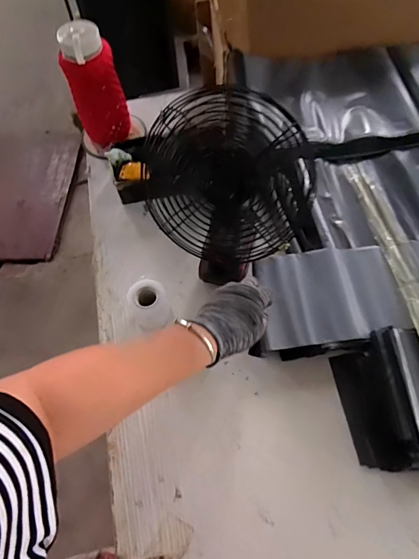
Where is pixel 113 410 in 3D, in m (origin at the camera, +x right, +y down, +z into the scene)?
(-0.095, 0.131, 0.389)

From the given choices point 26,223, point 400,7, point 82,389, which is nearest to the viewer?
point 82,389

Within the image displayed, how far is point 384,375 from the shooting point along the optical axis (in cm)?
54.2

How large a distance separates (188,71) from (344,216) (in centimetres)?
110.6

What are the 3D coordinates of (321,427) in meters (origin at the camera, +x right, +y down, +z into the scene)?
(0.155, 0.205, 0.543)

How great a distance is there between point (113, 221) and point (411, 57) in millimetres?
759

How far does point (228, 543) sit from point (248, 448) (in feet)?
0.368

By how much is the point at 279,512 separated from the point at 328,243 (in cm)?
39.9

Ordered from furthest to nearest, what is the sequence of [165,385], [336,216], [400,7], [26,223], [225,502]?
[26,223], [400,7], [336,216], [225,502], [165,385]

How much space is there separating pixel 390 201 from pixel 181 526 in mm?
617

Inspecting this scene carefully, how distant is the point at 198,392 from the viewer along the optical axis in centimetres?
57.0

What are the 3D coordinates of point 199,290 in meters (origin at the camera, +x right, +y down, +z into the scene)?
(-0.016, 0.018, 0.644)

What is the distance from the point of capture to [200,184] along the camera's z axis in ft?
2.197

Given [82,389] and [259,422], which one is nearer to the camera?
[82,389]

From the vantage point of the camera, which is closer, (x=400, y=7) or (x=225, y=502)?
(x=225, y=502)

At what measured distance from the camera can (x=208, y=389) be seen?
22.43 inches

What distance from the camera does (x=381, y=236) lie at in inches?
26.37

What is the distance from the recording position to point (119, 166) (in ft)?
2.338

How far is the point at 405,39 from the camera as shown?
3.016 feet

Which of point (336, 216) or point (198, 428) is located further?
point (336, 216)

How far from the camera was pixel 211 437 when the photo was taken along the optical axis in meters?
0.542

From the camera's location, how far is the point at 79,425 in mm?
363

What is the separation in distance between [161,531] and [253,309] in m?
0.303
